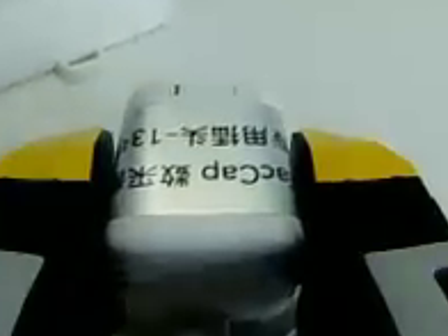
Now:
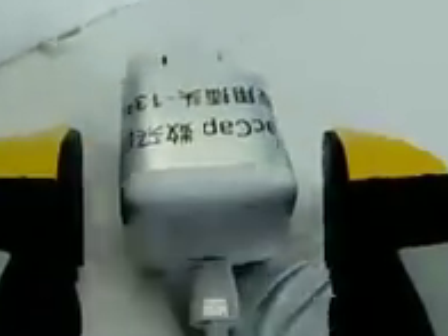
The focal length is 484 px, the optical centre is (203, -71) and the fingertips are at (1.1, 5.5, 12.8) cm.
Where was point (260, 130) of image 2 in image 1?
[269, 177]
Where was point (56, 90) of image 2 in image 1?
[68, 111]
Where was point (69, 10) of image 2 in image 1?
[86, 31]
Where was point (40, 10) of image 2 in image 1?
[54, 30]
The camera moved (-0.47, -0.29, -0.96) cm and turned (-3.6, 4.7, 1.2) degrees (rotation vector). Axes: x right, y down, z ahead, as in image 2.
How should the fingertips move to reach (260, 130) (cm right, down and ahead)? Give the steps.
In image 1: (269, 177)
Lens distortion: too large to triangulate
Estimated depth ≈ 9.4 cm
Right of the camera ≈ 1.2 cm
Down from the camera ≈ 4.2 cm
Offset = (right, down, depth) − fingertips = (1.2, 4.2, 9.4) − (1.1, 5.5, 12.8) = (0.1, -1.3, -3.4) cm
Between the fingers? maybe
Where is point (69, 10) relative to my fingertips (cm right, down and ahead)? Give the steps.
In image 1: (86, 31)
Lens distortion: small
Without the rotation = (86, 31) rotated by (3.6, -4.7, -1.2) degrees = (47, 4)
Shift in x = 47 − 69 = -22 px
Pixels from centre = 47 − 203 = -156 px
Depth = (focal length × move right − pixels from centre × move ahead) / shift = (484 × (-0.47) − (-156) × (-0.96)) / (-22) = (-227.48 − 149.76) / (-22) = -377.24 / (-22) = 17.1 cm
Right of the camera ≈ -4.9 cm
Down from the camera ≈ 3.0 cm
Offset = (right, down, depth) − fingertips = (-4.9, 3.0, 17.1) − (1.1, 5.5, 12.8) = (-6.0, -2.5, 4.3) cm
Between the fingers? no
